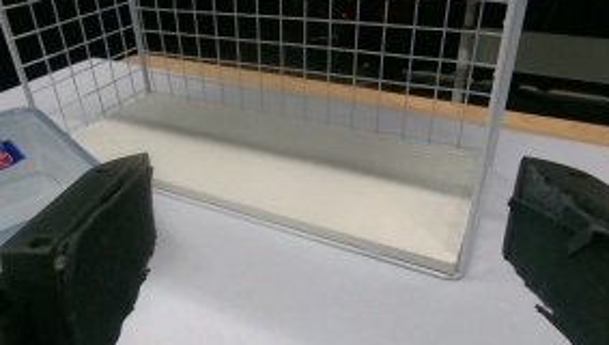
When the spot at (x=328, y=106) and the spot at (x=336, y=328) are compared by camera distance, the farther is the spot at (x=328, y=106).
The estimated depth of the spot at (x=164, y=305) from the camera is 29.6 centimeters.
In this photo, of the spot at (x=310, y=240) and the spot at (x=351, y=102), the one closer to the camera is the spot at (x=310, y=240).
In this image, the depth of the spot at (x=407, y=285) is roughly 30.8 centimeters.
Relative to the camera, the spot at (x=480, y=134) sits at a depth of 46.9 centimeters.
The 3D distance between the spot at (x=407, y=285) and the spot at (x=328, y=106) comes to 26.9 centimeters.
